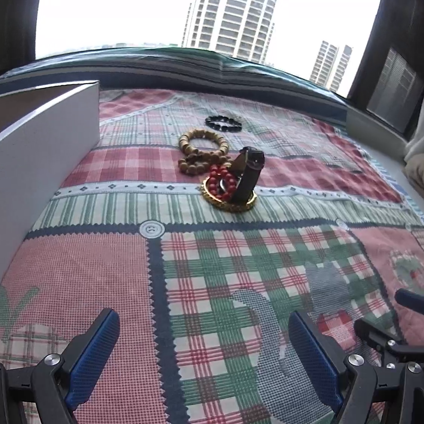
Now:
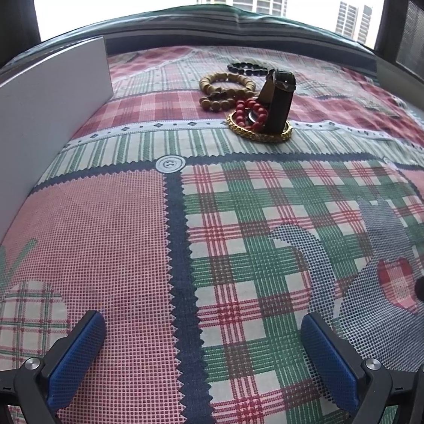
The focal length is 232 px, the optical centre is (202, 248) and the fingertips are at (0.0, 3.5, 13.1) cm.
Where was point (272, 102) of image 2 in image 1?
[242, 175]
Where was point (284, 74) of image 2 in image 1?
[255, 152]
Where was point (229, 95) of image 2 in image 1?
[204, 158]
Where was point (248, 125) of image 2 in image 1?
[219, 194]
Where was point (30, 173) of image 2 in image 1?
[27, 219]
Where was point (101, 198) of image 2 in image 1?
[95, 256]
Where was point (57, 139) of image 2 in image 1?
[50, 188]
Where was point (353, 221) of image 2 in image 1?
[298, 284]
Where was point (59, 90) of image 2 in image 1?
[55, 139]
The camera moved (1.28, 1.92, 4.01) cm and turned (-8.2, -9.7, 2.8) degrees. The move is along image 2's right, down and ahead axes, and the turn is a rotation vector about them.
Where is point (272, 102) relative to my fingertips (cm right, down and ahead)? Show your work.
In image 1: (242, 175)
Lens distortion: too large to triangulate
Estimated depth ≈ 16.3 cm
Right of the camera ≈ 5.9 cm
Down from the camera ≈ -12.4 cm
Offset = (right, down, depth) - fingertips = (5.9, -12.4, 16.3) - (0.0, 3.5, 13.1) = (5.9, -15.9, 3.2) cm
Between the fingers? no
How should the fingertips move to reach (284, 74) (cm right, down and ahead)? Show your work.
In image 1: (255, 152)
Lens distortion: too large to triangulate
Estimated depth ≈ 14.3 cm
Right of the camera ≈ 6.8 cm
Down from the camera ≈ -14.4 cm
Offset = (right, down, depth) - fingertips = (6.8, -14.4, 14.3) - (0.0, 3.5, 13.1) = (6.8, -17.9, 1.2) cm
Between the fingers? no
